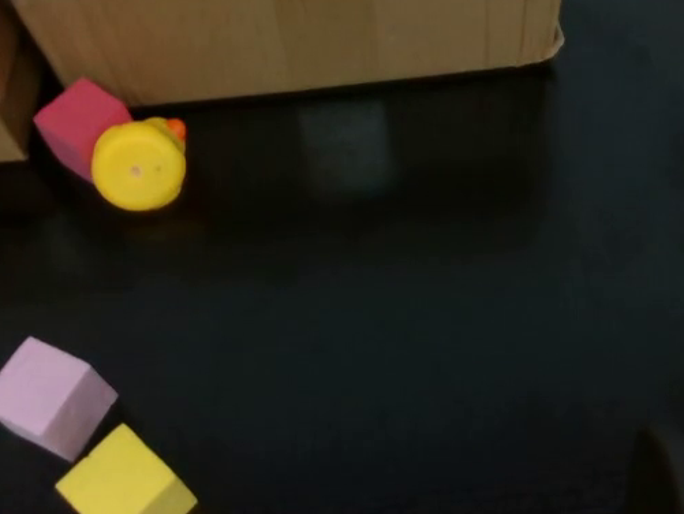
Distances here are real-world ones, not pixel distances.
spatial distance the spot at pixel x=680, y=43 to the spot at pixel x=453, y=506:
30 centimeters
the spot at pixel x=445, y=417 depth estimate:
36 centimeters
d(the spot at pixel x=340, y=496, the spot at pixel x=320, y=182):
17 centimeters
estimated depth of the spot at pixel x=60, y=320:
41 centimeters
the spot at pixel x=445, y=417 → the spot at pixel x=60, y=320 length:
19 centimeters
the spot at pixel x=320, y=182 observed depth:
44 centimeters
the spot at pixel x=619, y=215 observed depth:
41 centimeters
